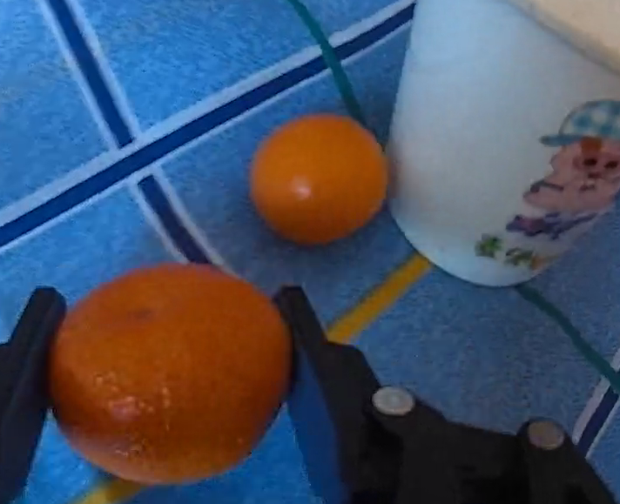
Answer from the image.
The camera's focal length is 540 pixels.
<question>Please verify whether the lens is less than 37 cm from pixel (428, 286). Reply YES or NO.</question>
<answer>YES</answer>
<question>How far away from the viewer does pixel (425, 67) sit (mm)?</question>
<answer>135 mm</answer>
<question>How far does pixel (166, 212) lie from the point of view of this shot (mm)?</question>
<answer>164 mm</answer>
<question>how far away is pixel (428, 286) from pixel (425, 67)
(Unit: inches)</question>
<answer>2.7 in</answer>
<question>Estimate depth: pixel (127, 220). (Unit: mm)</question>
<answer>160 mm</answer>
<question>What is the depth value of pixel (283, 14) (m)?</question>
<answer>0.192 m</answer>
